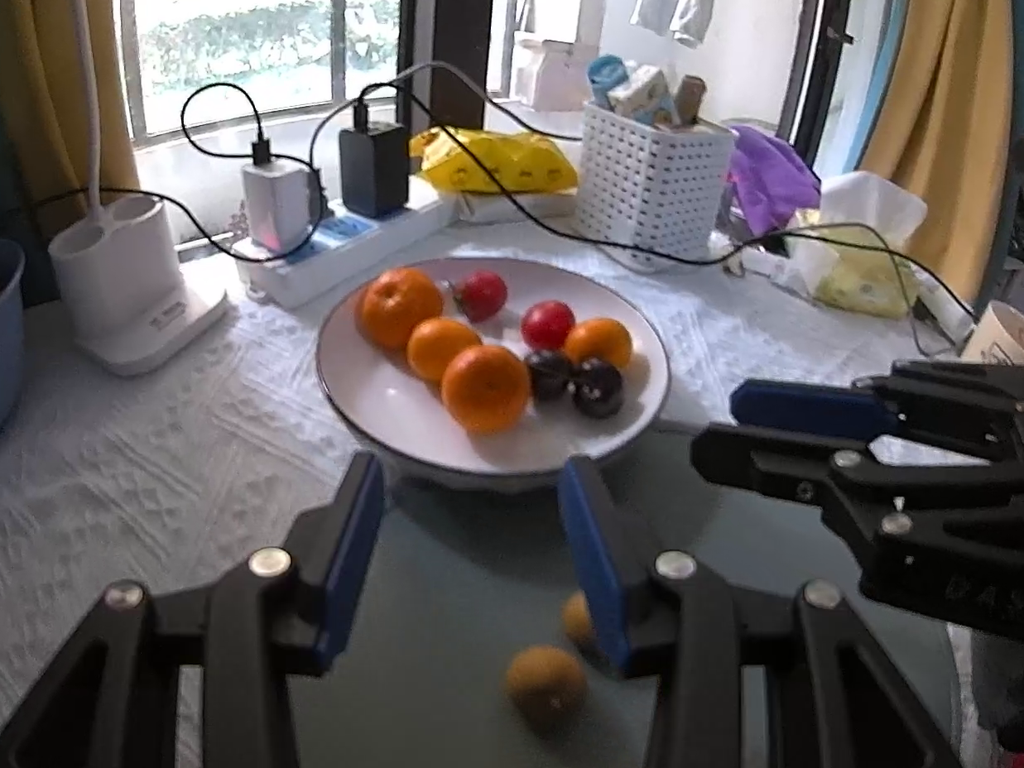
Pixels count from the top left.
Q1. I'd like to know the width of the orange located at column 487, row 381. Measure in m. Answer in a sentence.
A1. The span of the orange located at column 487, row 381 from edge to edge is 0.038 m.

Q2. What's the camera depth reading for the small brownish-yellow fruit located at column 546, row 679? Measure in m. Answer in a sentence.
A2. The distance between the lens and the small brownish-yellow fruit located at column 546, row 679 is 0.131 m.

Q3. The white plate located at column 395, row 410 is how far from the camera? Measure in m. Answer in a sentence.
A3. The distance between the camera and the white plate located at column 395, row 410 comes out to 0.243 m.

